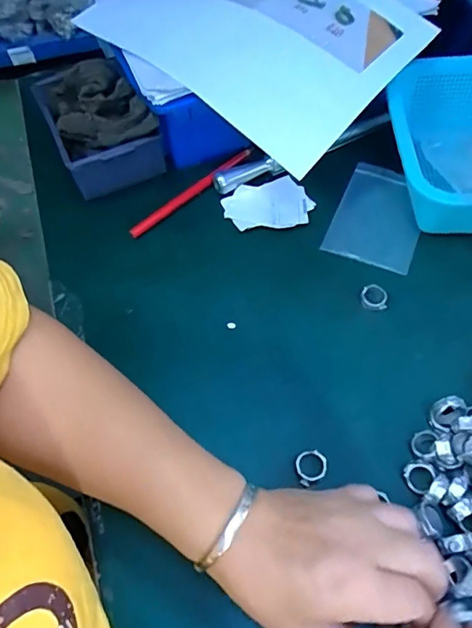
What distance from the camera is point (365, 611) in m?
0.245

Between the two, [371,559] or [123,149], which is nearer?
[371,559]

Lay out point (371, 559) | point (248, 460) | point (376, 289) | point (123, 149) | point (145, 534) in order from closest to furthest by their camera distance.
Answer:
point (371, 559)
point (145, 534)
point (248, 460)
point (376, 289)
point (123, 149)

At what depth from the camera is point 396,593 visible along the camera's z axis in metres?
0.250

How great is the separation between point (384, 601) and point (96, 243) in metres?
0.369

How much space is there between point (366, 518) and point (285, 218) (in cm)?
27.7

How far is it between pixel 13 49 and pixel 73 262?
85.37 inches

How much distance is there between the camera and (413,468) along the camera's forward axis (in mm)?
324

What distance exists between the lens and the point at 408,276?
0.422 m

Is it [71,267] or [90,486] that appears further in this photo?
[71,267]

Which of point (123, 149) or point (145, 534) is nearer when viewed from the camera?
point (145, 534)

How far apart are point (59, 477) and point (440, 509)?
0.245 meters

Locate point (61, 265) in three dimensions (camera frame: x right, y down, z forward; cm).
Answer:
(-16.3, -4.5, 44.6)

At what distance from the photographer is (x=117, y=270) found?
44.7 cm

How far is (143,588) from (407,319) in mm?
281

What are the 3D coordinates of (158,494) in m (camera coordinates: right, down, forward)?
(-0.045, 0.106, 0.281)

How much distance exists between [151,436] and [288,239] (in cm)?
23.5

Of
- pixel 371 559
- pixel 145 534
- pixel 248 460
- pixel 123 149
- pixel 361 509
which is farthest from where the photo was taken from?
pixel 123 149

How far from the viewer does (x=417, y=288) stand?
0.414 metres

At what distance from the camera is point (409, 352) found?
15.19 inches

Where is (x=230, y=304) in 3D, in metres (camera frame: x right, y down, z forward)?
(-0.005, -0.009, 0.418)

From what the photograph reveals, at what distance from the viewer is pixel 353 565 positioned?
0.823ft

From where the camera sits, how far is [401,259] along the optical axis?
430 mm
